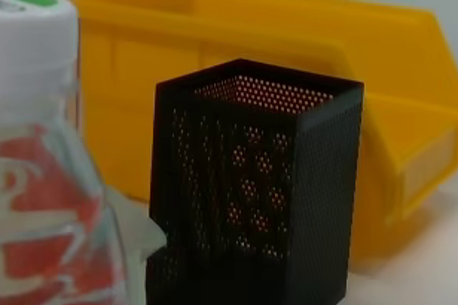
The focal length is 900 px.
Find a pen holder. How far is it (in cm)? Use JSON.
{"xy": [256, 143], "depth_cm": 37.7}
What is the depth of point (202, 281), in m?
0.399
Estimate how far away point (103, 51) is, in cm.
53.0
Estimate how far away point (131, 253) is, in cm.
34.1
